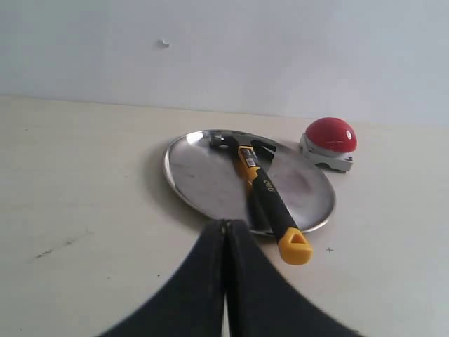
The actual distance between the hammer at pixel x=295, y=248 and the red button at pixel x=330, y=133 is close to 0.30 m.
Edge to edge, the red button spans 0.08 m.
As for the red button and the hammer, the farther away is the red button.
